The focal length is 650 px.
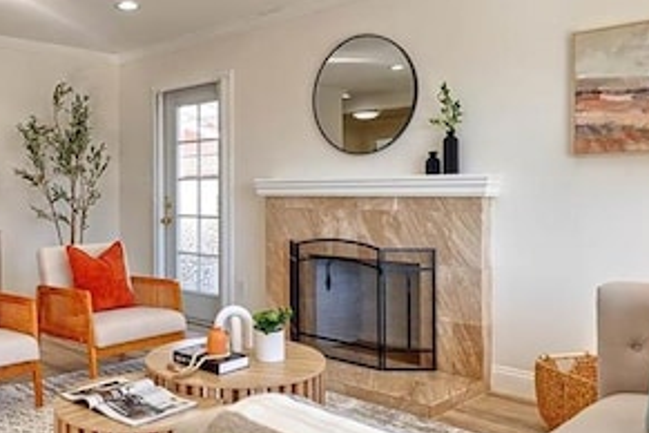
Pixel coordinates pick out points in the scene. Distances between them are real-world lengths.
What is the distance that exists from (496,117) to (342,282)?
1.46m

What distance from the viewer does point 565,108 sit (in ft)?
11.7

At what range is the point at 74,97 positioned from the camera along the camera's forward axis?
5.58 metres

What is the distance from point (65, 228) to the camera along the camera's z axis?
5633 mm

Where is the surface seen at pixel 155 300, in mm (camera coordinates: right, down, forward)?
(-1096, 532, 4047)

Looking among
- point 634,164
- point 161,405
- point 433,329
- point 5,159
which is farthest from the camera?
point 5,159

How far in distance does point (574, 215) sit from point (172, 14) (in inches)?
116

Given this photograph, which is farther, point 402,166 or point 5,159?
point 5,159

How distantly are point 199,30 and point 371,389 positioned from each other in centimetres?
307

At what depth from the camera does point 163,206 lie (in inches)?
220

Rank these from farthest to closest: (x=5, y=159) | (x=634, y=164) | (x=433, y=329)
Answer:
(x=5, y=159) > (x=433, y=329) > (x=634, y=164)

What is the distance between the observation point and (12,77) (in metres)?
5.12

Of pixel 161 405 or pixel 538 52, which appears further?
pixel 538 52

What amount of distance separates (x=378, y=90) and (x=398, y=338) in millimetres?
1568

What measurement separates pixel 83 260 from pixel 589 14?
3.08 meters

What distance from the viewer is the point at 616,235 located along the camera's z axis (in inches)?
136

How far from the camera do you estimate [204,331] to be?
5.27m

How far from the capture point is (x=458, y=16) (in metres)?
3.88

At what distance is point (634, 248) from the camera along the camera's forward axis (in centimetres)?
342

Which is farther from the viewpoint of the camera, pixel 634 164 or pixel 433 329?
pixel 433 329

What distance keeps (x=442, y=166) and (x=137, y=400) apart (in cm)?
232

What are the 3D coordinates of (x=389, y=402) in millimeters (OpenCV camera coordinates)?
(304, 958, 3515)

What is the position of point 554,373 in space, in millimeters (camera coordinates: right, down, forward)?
(991, 695, 3162)
